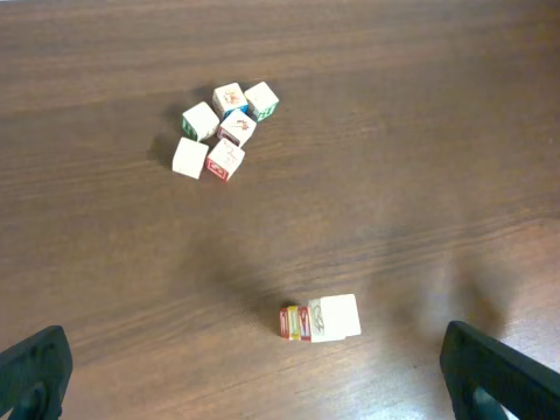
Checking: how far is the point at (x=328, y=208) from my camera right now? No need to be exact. 46 centimetres.
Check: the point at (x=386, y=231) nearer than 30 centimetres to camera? No.
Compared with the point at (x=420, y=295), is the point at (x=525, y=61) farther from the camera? Yes.
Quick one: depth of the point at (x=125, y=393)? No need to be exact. 34 centimetres.
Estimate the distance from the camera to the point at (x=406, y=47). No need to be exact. 57 centimetres.
